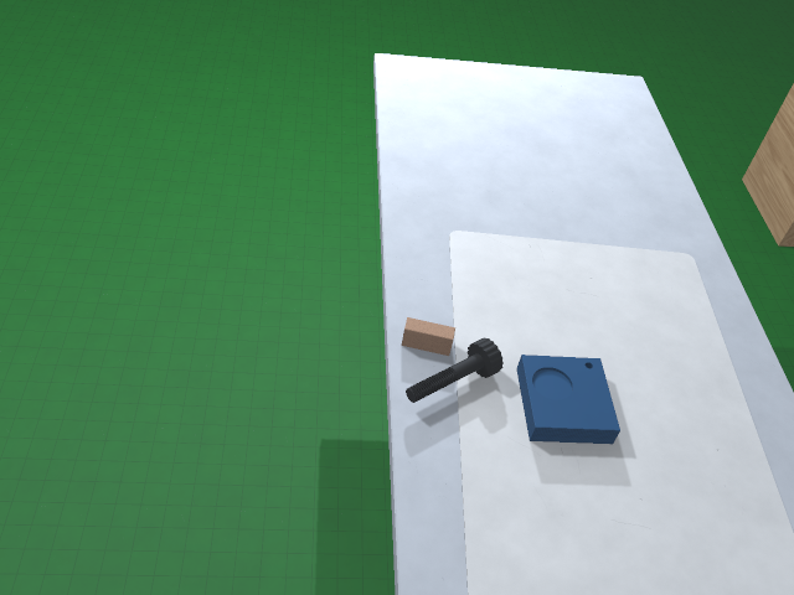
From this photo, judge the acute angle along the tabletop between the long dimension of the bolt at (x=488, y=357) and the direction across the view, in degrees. 35 degrees
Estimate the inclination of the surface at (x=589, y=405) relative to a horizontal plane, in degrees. 0 degrees
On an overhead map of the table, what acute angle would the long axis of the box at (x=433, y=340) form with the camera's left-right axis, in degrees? 11 degrees
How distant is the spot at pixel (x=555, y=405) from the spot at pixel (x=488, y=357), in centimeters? 10.0 cm
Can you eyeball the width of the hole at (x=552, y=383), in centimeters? 5.2 cm
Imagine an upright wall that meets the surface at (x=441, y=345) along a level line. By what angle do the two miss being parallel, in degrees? 0 degrees
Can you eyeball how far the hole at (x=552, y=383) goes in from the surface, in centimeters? 0.5 cm
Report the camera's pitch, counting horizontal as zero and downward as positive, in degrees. 45 degrees
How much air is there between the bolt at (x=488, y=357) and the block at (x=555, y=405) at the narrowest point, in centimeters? 2.6 cm
